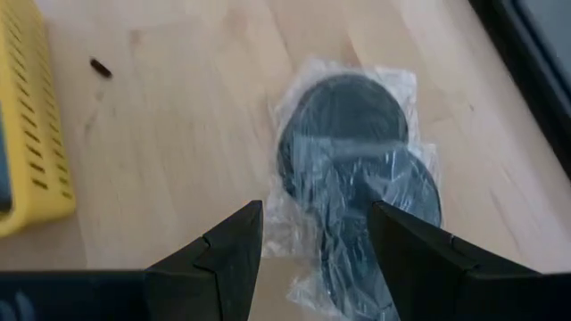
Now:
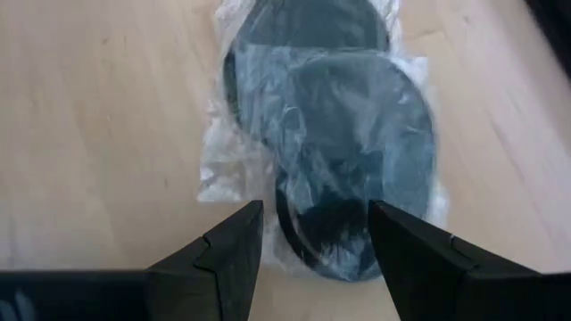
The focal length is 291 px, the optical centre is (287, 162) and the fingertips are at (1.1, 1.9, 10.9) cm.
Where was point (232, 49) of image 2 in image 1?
[286, 137]
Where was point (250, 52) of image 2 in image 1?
[300, 141]
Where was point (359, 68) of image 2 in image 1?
[384, 159]
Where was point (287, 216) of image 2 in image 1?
[328, 273]
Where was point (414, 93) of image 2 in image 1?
[426, 175]
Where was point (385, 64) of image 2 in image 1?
[404, 152]
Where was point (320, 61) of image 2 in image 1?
[354, 150]
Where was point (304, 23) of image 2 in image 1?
[342, 117]
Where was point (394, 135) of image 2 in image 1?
[411, 207]
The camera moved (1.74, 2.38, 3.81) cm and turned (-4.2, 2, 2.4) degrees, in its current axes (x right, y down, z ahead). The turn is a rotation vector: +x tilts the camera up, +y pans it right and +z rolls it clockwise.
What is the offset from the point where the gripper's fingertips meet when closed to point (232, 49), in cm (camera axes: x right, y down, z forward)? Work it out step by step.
In image 1: (286, 137)
Lens distortion: small
Corrected for the turn = (286, 137) rotated by (4.2, -2, -2.4) degrees = (274, 116)
Disparity in y = 116 - 49 = 67 px
Pixels from centre = 116 - 162 = -46 px
Depth = (focal length * move down - pixels from centre * move ahead) / disparity = (291 * 2.38 - (-46) * 3.81) / 67 = (692.58 - (-175.26)) / 67 = 867.84 / 67 = 13.0 cm
Right of the camera = (x - centre x) * depth / focal length = (232 - 287) * 13.0 / 291 = -2.5 cm
Down from the camera = (y - centre y) * depth / focal length = (49 - 162) * 13.0 / 291 = -5.0 cm
From the fingertips = (right, down, depth) - fingertips = (-2.5, -5.0, 13.0) - (1.1, 1.9, 10.9) = (-3.6, -6.9, 2.1) cm
Between the fingers? no
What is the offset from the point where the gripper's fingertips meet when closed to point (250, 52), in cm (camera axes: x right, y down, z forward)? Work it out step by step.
In image 1: (300, 141)
Lens distortion: small
Corrected for the turn = (300, 141) rotated by (4.2, -2, -2.4) degrees = (289, 119)
Disparity in y = 119 - 52 = 67 px
Pixels from centre = 119 - 162 = -43 px
Depth = (focal length * move down - pixels from centre * move ahead) / disparity = (291 * 2.38 - (-43) * 3.81) / 67 = (692.58 - (-163.83)) / 67 = 856.41 / 67 = 12.8 cm
Right of the camera = (x - centre x) * depth / focal length = (250 - 287) * 12.8 / 291 = -1.6 cm
Down from the camera = (y - centre y) * depth / focal length = (52 - 162) * 12.8 / 291 = -4.8 cm
From the fingertips = (right, down, depth) - fingertips = (-1.6, -4.8, 12.8) - (1.1, 1.9, 10.9) = (-2.7, -6.7, 1.9) cm
Between the fingers? no
